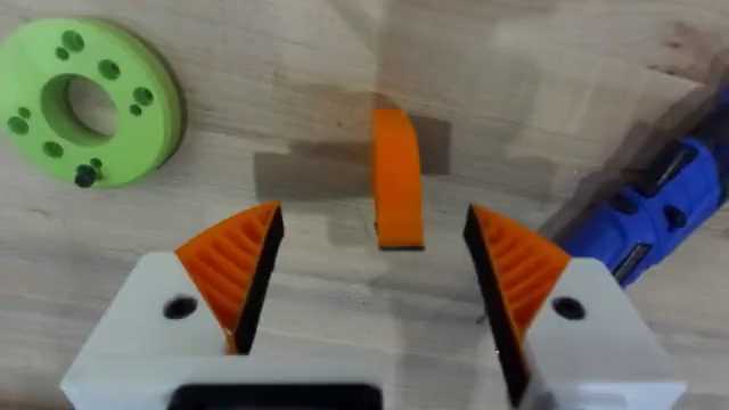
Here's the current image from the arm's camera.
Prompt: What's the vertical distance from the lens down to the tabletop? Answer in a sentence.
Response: The camera is at 24.8 cm.

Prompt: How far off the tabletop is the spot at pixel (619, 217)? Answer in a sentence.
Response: Its height is 3.2 cm.

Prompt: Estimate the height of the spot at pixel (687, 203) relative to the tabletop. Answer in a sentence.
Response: Its height is 3.8 cm.

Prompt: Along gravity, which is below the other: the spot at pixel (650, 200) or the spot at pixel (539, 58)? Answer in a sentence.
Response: The spot at pixel (539, 58) is lower.

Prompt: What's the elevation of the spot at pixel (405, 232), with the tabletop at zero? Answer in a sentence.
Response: Its height is 9.0 cm.

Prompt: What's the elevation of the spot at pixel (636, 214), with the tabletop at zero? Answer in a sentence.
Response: It's 3.5 cm up.

